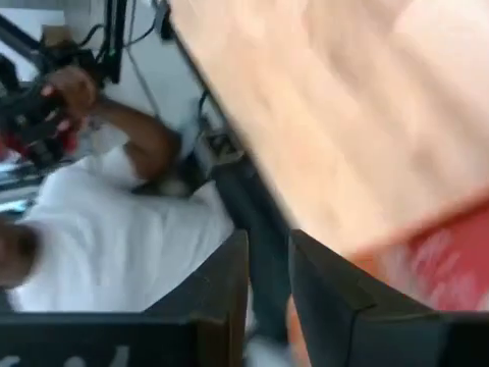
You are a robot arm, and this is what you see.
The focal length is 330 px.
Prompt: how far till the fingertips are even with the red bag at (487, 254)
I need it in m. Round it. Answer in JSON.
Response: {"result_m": 0.03}

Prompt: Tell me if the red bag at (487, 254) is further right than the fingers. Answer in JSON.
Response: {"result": true}

